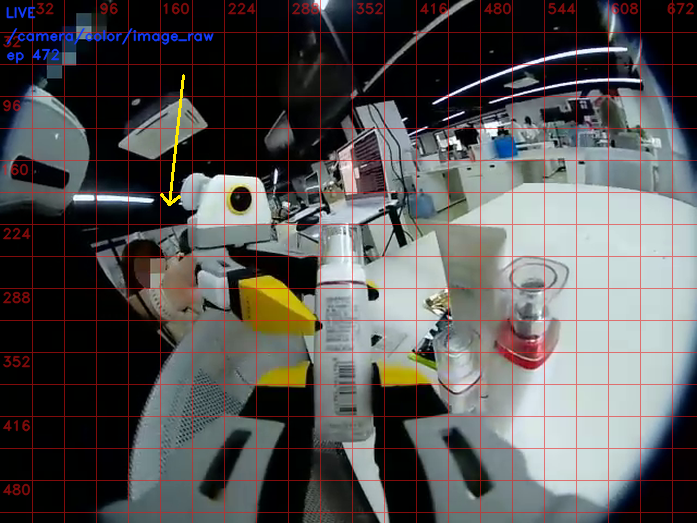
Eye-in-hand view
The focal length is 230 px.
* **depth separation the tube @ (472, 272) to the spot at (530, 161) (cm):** 186.7
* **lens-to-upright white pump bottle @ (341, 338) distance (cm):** 10.5
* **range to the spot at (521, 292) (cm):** 9.3
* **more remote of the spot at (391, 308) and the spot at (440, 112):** spot at (440, 112)
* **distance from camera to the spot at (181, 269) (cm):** 19.6
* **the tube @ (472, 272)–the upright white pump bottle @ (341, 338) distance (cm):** 8.8
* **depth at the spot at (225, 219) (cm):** 17.3
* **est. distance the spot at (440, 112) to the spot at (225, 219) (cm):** 616.1
